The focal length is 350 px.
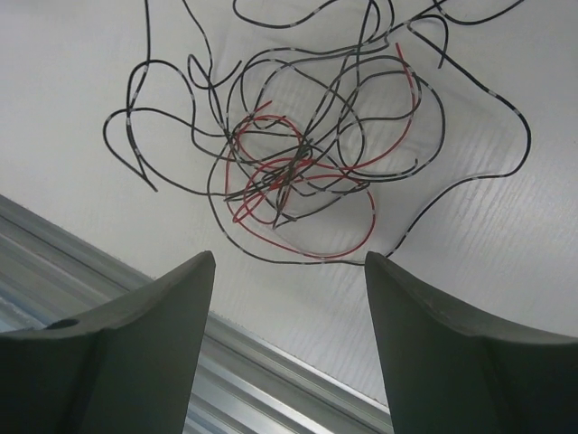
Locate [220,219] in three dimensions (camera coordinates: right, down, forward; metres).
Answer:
(-0.053, 0.001, 0.257)

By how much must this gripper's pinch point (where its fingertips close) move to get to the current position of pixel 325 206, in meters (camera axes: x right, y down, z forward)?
(0.023, -0.025, 0.083)

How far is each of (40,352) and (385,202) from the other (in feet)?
0.653

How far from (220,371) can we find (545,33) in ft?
1.003

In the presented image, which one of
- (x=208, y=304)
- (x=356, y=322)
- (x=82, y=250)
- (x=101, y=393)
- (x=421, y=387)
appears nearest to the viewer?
(x=101, y=393)

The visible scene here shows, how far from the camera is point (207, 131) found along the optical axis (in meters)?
0.248

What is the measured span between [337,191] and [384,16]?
0.345 feet

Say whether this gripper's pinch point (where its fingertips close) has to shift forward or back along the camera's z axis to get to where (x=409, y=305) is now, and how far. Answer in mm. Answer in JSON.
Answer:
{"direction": "back", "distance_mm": 54}

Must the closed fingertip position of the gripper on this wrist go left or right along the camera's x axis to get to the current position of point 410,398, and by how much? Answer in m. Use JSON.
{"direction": "right", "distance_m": 0.033}

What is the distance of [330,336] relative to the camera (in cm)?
24.8

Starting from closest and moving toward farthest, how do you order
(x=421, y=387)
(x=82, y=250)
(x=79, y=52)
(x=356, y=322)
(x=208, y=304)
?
(x=421, y=387), (x=208, y=304), (x=356, y=322), (x=79, y=52), (x=82, y=250)

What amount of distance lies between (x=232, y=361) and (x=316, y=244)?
0.394ft

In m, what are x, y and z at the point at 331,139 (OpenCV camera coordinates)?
(0.025, -0.049, 0.224)

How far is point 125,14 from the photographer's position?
0.824 ft

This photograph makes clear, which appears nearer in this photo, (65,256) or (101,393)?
(101,393)

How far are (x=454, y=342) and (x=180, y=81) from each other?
0.242 metres

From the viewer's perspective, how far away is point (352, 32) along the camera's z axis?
21.0cm

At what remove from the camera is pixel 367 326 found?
23.9cm

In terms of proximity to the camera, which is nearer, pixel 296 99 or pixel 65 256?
pixel 296 99

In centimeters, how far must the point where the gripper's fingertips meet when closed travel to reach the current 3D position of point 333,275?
9.7

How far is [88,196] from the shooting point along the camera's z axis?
0.290m

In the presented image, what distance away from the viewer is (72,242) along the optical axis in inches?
12.00

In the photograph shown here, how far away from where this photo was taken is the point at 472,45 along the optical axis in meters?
0.193

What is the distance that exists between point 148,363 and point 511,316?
0.213m

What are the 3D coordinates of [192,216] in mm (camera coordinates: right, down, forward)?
(-75, 0, 263)

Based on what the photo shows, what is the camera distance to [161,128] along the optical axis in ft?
0.847

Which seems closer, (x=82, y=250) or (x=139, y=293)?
(x=139, y=293)
